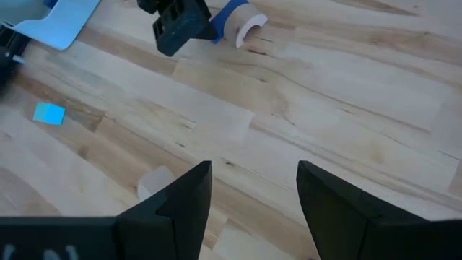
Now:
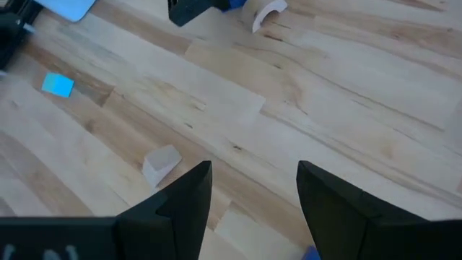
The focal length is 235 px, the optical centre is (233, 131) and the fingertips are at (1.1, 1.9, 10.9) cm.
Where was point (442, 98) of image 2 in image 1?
[425, 100]
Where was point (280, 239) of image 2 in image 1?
[279, 253]
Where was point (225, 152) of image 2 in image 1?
[218, 169]
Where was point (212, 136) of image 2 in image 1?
[204, 154]
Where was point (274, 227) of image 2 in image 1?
[273, 241]
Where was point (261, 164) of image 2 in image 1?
[255, 179]
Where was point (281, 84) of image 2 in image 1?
[268, 97]
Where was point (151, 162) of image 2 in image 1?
[145, 186]
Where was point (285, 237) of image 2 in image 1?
[283, 252]
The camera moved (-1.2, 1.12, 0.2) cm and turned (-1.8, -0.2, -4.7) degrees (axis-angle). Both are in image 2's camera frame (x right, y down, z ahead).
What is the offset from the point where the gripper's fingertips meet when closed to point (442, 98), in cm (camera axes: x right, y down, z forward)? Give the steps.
Same point in image 1: (425, 100)
Lens distortion: small
Without the rotation = (425, 100) rotated by (1.8, 0.2, 4.7) degrees = (429, 108)
Shift in x = 429 - 442 = -13 px
Pixels from centre = 429 - 233 = 196 px
Depth = (focal length · move right - pixels from centre · move ahead) / shift = (235 · (-1.2) - 196 · 0.2) / (-13) = (-282 - 39.2) / (-13) = -321.2 / (-13) = 24.7 cm
Right of the camera ≈ 22.3 cm
Down from the camera ≈ -3.5 cm
From the fingertips = (right, down, depth) - fingertips = (22.3, -3.5, 24.7) - (1.1, 1.9, 10.9) = (21.2, -5.4, 13.8) cm
Would the fingertips close on that exact spot? no
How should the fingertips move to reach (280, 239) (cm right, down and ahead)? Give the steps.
Same point in image 1: (279, 253)
Lens distortion: small
Without the rotation = (279, 253) rotated by (1.8, 0.2, 4.7) degrees = (269, 247)
Shift in x = 269 - 280 = -11 px
Pixels from centre = 269 - 233 = 36 px
Depth = (focal length · move right - pixels from centre · move ahead) / shift = (235 · (-1.2) - 36 · 0.2) / (-11) = (-282 - 7.2) / (-11) = -289.2 / (-11) = 26.3 cm
Right of the camera = (x - centre x) · depth / focal length = (280 - 233) · 26.3 / 235 = 5.3 cm
Down from the camera = (y - centre y) · depth / focal length = (239 - 131) · 26.3 / 235 = 12.1 cm
From the fingertips = (right, down, depth) - fingertips = (5.3, 12.1, 26.3) - (1.1, 1.9, 10.9) = (4.2, 10.2, 15.4) cm
Would the fingertips close on that exact spot? no
